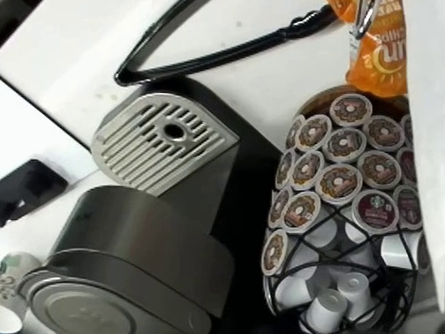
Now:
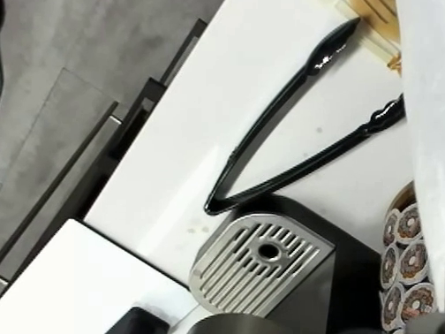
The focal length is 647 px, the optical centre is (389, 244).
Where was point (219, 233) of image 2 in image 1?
[126, 105]
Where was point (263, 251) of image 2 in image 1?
[168, 130]
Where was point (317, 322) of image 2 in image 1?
[208, 210]
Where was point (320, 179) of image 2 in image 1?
[234, 71]
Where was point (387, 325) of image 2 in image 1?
[271, 222]
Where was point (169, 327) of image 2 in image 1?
[68, 184]
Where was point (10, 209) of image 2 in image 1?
out of view
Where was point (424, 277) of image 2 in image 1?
[311, 187]
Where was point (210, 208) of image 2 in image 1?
[121, 79]
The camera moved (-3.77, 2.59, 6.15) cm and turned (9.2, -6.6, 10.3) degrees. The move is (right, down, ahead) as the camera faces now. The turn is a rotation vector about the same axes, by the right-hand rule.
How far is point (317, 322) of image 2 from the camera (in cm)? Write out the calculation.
Match in image 1: (208, 210)
Lens distortion: small
Corrected for the turn = (208, 210) rotated by (-9.2, 6.6, -10.3) degrees = (291, 339)
Shift in x = 291 - 317 = -26 px
Pixels from centre = 291 - 389 = -98 px
Depth = (focal length * move right - pixels from centre * move ahead) / shift = (647 * (-3.77) - (-98) * 6.15) / (-26) = (-2439.19 - (-602.7)) / (-26) = -1836.49 / (-26) = 70.6 cm
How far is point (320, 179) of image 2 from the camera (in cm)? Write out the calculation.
Match in image 1: (234, 71)
Lens distortion: small
Corrected for the turn = (234, 71) rotated by (-9.2, 6.6, -10.3) degrees = (296, 203)
Shift in x = 296 - 320 = -24 px
Pixels from centre = 296 - 389 = -93 px
Depth = (focal length * move right - pixels from centre * move ahead) / shift = (647 * (-3.77) - (-93) * 6.15) / (-24) = (-2439.19 - (-571.95)) / (-24) = -1867.24 / (-24) = 77.8 cm
